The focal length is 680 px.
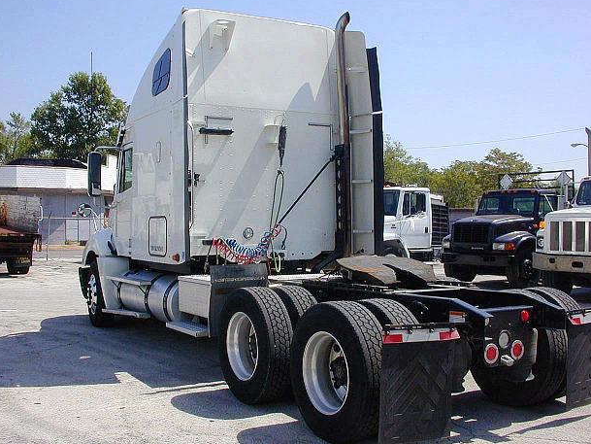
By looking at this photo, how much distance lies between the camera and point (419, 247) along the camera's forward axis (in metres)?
19.6

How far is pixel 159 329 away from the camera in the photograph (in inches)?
427

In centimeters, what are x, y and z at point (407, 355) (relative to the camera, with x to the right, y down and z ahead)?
(77, 92, 476)

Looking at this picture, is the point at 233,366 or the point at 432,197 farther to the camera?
the point at 432,197

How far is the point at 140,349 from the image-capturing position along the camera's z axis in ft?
30.3

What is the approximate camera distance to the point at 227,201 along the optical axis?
8.40 metres

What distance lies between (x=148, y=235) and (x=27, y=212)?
1482 centimetres

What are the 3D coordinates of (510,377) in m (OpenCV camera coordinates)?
(1.86, 1.34, 5.92)

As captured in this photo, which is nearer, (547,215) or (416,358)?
(416,358)

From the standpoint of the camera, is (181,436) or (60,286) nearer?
(181,436)

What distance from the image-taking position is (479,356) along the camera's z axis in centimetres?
547

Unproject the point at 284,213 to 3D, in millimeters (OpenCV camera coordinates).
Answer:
(-138, -113, 8796)

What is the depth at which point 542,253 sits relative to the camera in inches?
520

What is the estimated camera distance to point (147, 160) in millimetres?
9285

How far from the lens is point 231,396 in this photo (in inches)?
266

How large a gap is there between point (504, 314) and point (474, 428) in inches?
39.3

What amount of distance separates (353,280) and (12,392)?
3.70 m

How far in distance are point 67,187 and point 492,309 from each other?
38.4 meters

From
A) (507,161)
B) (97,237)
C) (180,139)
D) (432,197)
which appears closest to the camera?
(180,139)

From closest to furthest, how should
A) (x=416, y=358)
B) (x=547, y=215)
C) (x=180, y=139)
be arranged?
(x=416, y=358) < (x=180, y=139) < (x=547, y=215)

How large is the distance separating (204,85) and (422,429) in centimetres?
504

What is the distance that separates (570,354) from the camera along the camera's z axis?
17.8ft

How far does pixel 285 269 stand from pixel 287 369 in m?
2.86
